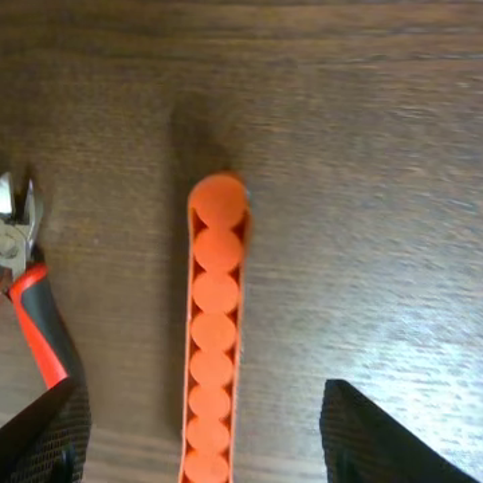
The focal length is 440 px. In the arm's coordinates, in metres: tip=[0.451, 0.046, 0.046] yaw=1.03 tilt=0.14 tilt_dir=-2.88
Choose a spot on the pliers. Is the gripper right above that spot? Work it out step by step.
Pliers: pixel (11, 254)
Going straight down, the gripper lands at: (211, 325)
Gap right in the image: about -0.066 m
Gap up in the image: about 0.014 m
Image right, in the arm's axes = (cos(yaw), sin(yaw)) = (cos(1.03), sin(1.03)) = (0.515, 0.857)
Image up, in the arm's axes = (-sin(yaw), cos(yaw)) = (-0.857, 0.515)
Move = gap right * image right + gap up * image up = -0.066 * (0.515, 0.857) + 0.014 * (-0.857, 0.515) = (-0.046, -0.049) m
New position = tip + move = (0.451, 0.046) + (-0.046, -0.049) = (0.405, -0.003) m
Length of the move = sqrt((-0.046)^2 + (-0.049)^2) = 0.067 m
Lined up (within 0.02 m)? 0.067 >= 0.02, so no
